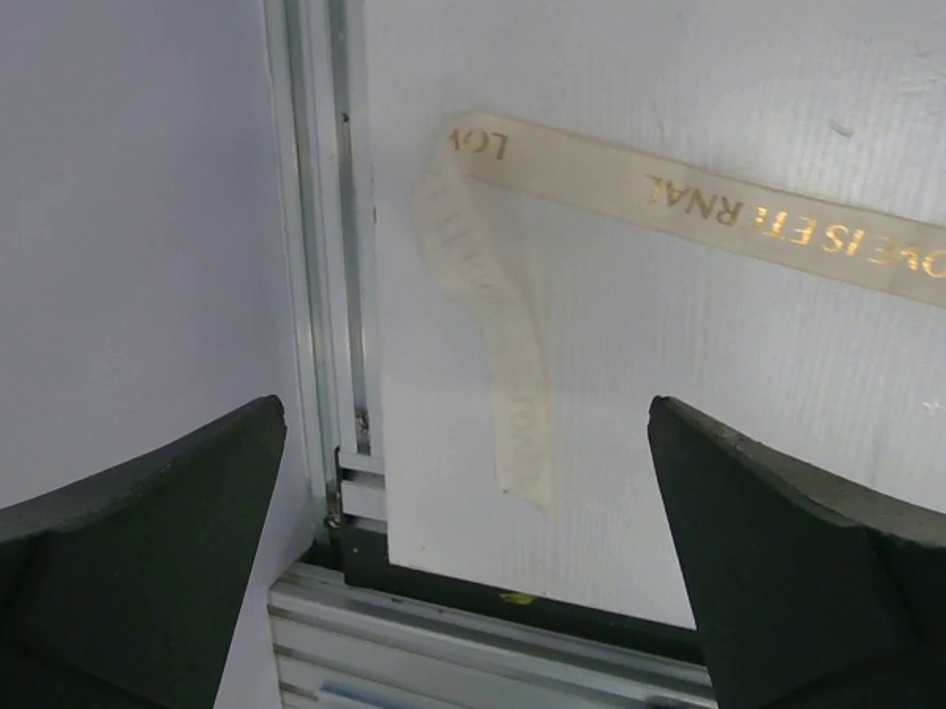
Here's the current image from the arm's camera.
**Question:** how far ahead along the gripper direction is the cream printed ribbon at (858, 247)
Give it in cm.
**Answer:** Close to 7.7 centimeters.

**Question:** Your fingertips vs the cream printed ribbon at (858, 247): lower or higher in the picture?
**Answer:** The fingertips are lower in the picture.

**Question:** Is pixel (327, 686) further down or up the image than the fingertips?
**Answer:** In the image, pixel (327, 686) appears further down.

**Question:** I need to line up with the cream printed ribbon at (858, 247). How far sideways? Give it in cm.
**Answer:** 13.6 centimeters right, approximately.

